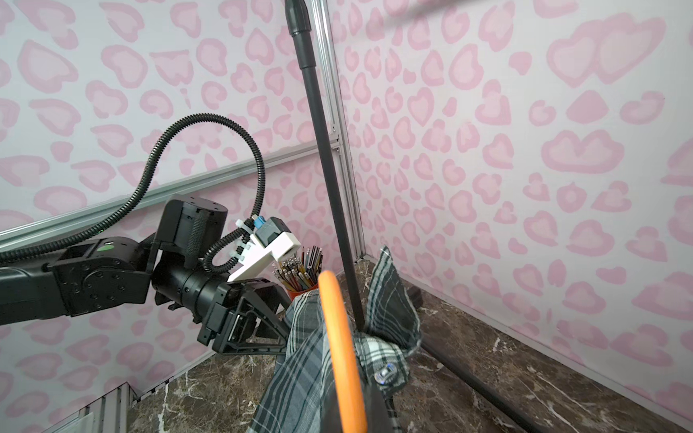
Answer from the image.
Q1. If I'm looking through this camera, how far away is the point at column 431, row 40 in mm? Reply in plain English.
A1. The point at column 431, row 40 sits 547 mm from the camera.

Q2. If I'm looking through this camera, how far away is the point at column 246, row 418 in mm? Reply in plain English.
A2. The point at column 246, row 418 sits 527 mm from the camera.

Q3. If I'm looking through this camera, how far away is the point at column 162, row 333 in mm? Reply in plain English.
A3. The point at column 162, row 333 sits 688 mm from the camera.

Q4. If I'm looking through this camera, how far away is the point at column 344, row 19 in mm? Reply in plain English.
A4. The point at column 344, row 19 sits 704 mm from the camera.

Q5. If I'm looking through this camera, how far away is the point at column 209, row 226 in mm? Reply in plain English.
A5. The point at column 209, row 226 sits 333 mm from the camera.

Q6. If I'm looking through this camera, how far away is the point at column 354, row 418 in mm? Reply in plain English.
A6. The point at column 354, row 418 sits 66 mm from the camera.

